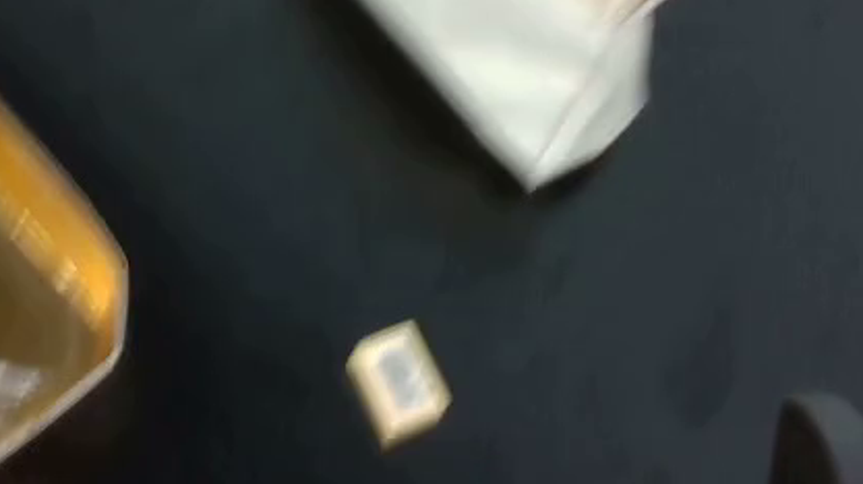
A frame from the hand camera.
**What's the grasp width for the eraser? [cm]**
3.1

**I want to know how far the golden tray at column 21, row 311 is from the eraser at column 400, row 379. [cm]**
13.5

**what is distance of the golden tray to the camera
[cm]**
43.1

